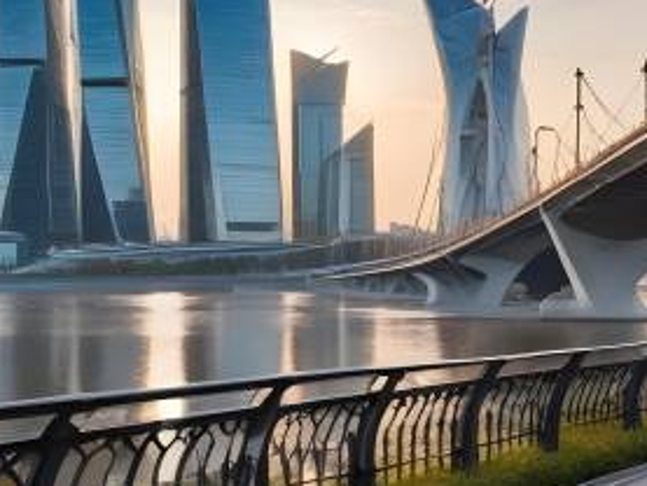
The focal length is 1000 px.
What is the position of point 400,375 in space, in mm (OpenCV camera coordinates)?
(586, 959, 7431)

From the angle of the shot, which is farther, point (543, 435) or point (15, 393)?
point (15, 393)

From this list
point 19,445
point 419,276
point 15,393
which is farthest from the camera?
point 419,276

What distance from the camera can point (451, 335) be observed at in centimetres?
4378

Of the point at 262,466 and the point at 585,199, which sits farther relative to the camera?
the point at 585,199

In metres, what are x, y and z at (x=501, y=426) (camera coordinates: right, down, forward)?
(1.60, 1.63, 8.95)

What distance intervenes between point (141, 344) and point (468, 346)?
472 inches

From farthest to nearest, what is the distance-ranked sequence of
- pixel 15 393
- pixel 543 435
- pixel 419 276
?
pixel 419 276 > pixel 15 393 > pixel 543 435

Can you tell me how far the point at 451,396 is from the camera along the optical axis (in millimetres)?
8327

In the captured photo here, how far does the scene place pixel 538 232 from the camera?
54234mm

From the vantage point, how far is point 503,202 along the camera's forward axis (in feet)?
245

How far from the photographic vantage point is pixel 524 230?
174 feet

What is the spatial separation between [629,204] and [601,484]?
37014mm

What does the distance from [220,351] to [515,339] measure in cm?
1227

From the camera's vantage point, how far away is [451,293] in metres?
68.8

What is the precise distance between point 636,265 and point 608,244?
2301mm

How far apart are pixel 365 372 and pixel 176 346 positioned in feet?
103

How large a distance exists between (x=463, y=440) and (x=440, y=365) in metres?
0.73

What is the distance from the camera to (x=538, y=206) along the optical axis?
4578cm

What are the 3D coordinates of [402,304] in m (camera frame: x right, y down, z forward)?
(5.82, 4.36, 71.81)

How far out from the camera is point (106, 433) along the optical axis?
18.5ft

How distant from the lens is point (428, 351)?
35028 mm

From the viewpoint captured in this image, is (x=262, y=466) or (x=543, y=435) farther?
(x=543, y=435)
